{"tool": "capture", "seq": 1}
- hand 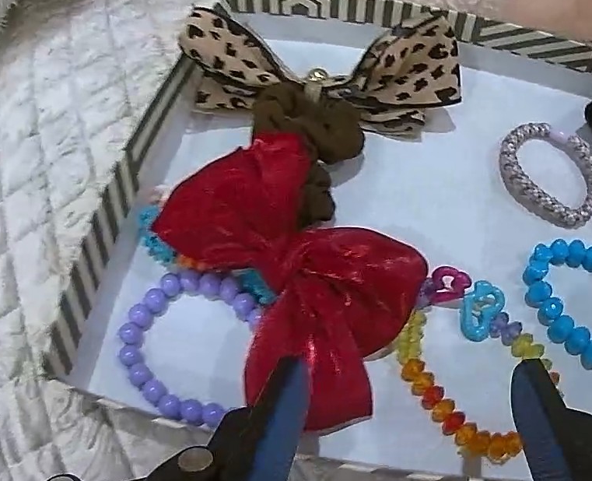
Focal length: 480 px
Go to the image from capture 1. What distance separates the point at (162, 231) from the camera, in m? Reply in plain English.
Roughly 0.182 m.

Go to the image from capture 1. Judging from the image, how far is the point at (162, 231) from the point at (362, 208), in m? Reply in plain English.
It's about 0.089 m.

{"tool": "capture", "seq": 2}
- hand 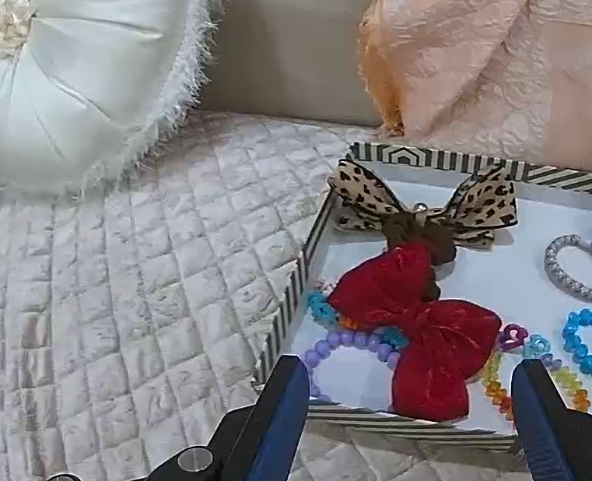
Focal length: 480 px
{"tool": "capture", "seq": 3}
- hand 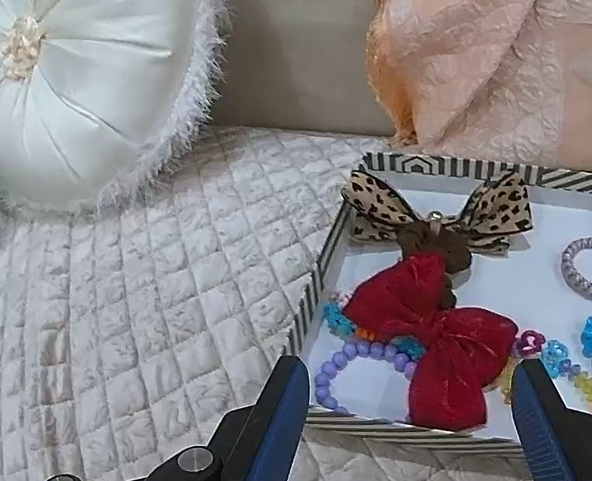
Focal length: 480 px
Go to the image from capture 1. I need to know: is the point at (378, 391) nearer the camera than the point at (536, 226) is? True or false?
true

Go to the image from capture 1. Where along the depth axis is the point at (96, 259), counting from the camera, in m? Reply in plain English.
Maybe 0.186 m.

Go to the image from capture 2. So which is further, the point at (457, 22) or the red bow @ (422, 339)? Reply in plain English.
The point at (457, 22) is the more distant one.

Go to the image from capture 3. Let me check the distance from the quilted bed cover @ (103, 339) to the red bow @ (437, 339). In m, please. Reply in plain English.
I get 0.259 m.

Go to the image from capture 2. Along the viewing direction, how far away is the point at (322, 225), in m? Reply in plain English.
Roughly 0.348 m.

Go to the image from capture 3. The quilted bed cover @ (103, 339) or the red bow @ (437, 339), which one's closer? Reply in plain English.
Should be the red bow.

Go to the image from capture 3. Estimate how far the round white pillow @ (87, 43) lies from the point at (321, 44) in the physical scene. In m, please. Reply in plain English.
It's about 0.241 m.

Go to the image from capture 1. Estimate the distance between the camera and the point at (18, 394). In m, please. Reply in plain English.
Somewhere near 0.189 m.

